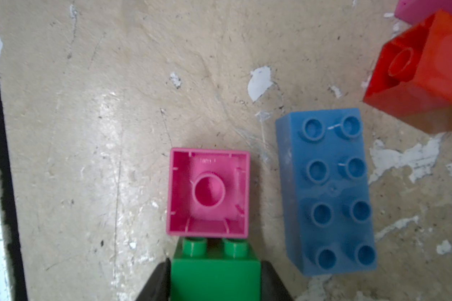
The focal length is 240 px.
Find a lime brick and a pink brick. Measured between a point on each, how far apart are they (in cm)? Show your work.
Lime brick: at (214, 267), depth ≈ 8.5 cm
Pink brick: at (210, 174), depth ≈ 9.7 cm
Gap across the image ≈ 2.9 cm
Depth gap = 9.7 - 8.5 = 1.2 cm
Distance = √(gap across the image² + depth gap²) = √(2.9² + 1.2²) = 3.1 cm
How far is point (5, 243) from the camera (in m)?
0.112
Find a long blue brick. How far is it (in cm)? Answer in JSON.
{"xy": [324, 186], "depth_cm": 10.0}
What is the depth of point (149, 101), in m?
0.121
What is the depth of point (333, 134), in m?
0.103
